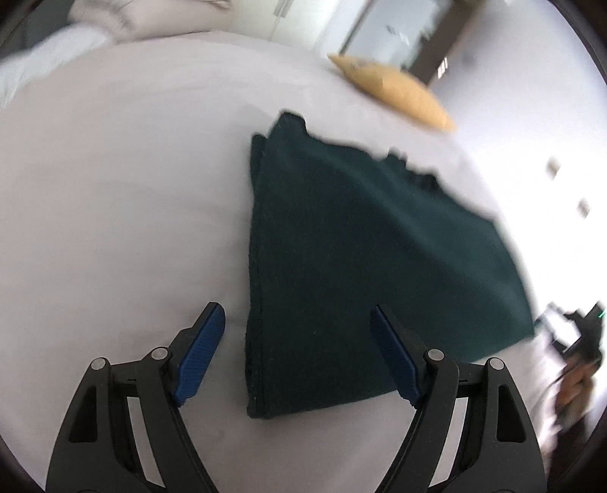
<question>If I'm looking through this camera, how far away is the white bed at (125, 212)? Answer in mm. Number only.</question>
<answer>138</answer>
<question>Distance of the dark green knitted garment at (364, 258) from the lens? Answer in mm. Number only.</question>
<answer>177</answer>
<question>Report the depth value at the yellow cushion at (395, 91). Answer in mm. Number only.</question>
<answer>572</answer>
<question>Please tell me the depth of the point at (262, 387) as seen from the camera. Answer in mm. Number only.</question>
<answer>109</answer>
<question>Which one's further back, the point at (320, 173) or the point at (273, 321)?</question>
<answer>point at (320, 173)</answer>
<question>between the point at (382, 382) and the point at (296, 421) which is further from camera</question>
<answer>point at (382, 382)</answer>
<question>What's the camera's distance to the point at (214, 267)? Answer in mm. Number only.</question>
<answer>146</answer>
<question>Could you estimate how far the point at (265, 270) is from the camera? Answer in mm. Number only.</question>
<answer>145</answer>
